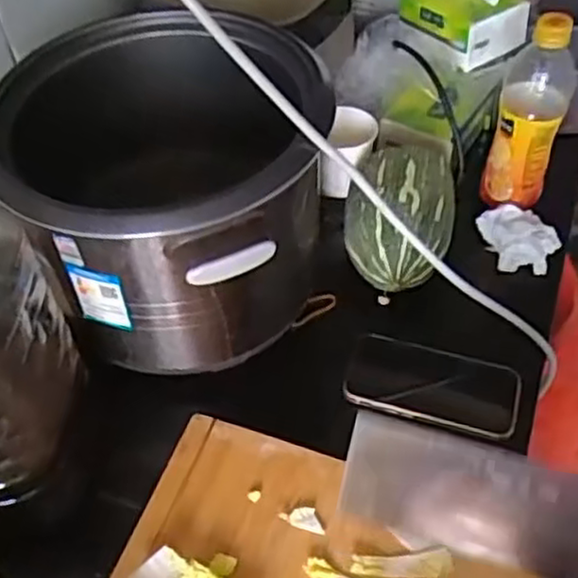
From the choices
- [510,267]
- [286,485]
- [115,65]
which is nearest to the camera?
[286,485]

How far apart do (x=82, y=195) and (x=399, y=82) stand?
35.2 centimetres

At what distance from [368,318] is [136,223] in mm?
309

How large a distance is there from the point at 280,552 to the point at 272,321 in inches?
8.51

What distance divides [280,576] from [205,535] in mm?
67

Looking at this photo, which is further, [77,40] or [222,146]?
[222,146]

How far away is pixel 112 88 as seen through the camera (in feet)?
2.167

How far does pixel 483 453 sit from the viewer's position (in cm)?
43.9

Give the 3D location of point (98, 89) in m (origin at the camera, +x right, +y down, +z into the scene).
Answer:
(-0.175, -0.184, 0.658)

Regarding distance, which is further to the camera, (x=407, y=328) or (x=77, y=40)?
(x=407, y=328)

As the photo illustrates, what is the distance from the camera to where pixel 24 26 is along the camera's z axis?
805mm

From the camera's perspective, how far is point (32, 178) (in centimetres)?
64.1

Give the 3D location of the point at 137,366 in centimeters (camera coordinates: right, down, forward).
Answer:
(-13.3, 6.8, 62.0)

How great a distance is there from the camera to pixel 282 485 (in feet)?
1.856

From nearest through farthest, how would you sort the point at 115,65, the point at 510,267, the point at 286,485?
1. the point at 286,485
2. the point at 115,65
3. the point at 510,267

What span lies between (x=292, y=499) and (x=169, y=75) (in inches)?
15.46

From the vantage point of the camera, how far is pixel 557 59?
657 millimetres

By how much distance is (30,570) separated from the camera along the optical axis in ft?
2.022

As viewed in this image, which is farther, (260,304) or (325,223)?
(325,223)

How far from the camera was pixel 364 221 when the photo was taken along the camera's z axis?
657mm

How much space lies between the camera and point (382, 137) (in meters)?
0.801

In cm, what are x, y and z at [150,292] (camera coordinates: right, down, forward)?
(-10.6, 0.3, 54.6)

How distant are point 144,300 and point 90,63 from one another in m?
0.239
